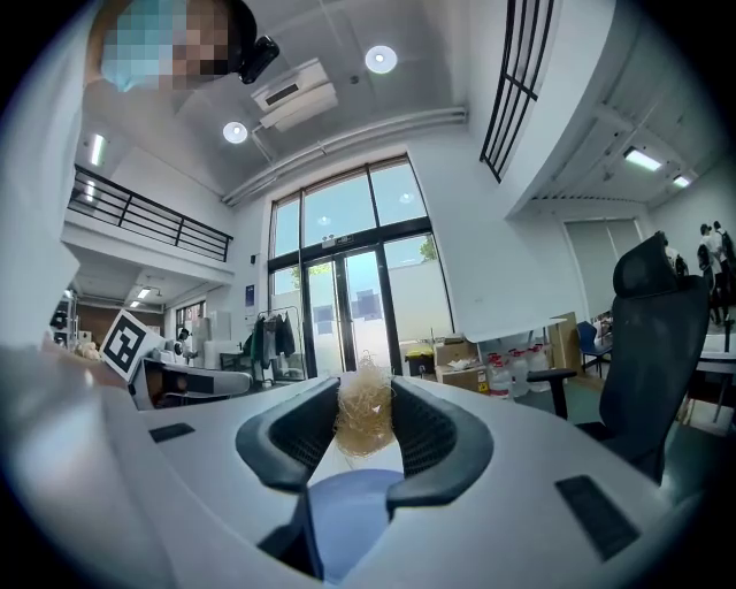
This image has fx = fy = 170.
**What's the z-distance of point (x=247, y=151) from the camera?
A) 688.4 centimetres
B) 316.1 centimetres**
B)

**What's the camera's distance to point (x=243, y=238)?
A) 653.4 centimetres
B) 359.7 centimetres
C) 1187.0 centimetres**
B)

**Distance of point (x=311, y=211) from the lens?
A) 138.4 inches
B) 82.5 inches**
A)

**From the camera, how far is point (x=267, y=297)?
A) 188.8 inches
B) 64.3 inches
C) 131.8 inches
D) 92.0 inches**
C)

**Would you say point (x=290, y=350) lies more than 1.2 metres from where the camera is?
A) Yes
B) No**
A)

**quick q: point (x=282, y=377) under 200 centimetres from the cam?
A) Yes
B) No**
B)

